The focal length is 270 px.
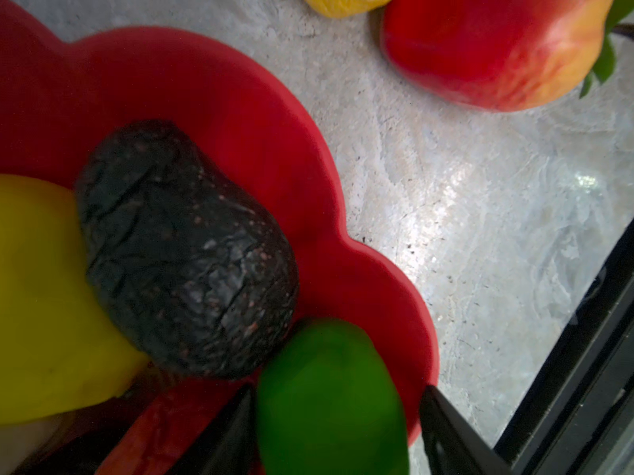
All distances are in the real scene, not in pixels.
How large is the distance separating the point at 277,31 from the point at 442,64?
7.2cm

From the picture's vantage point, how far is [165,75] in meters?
0.080

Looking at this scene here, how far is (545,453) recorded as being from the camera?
15.7cm

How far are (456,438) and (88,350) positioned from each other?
116 mm

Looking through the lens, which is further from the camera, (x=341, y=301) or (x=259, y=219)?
(x=341, y=301)

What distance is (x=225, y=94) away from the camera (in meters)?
0.081

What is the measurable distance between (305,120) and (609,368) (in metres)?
0.222

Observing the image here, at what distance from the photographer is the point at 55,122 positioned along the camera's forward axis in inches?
3.90

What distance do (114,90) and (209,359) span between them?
0.078m

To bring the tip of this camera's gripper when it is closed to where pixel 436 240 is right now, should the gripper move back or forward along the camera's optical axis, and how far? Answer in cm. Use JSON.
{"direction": "forward", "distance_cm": 4.3}

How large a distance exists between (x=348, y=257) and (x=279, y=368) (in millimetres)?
41

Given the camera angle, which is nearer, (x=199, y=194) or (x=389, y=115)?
(x=199, y=194)

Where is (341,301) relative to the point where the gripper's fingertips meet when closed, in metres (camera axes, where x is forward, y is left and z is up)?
(0.014, -0.004, 0.029)

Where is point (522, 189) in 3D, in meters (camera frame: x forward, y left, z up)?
(0.132, -0.107, 0.024)

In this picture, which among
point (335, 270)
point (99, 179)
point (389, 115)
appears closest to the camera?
point (99, 179)

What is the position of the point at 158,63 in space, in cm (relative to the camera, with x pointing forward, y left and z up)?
(7.8, 4.3, 4.4)

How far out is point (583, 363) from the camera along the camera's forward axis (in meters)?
0.146

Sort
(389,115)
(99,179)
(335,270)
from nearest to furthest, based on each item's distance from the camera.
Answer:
(99,179)
(335,270)
(389,115)

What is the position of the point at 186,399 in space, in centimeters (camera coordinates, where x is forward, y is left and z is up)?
(10.4, 4.9, -5.7)

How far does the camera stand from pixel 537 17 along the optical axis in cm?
7.7

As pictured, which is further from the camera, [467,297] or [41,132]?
[467,297]

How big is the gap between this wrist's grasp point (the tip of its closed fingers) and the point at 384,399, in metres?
0.020

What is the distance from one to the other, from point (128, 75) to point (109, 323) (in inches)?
2.94

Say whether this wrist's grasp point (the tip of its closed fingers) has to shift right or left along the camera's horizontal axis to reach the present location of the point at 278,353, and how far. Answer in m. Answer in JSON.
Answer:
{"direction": "left", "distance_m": 0.019}

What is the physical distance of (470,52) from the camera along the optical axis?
0.089 metres

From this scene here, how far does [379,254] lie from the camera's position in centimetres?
8.5

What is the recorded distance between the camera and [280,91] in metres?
0.075
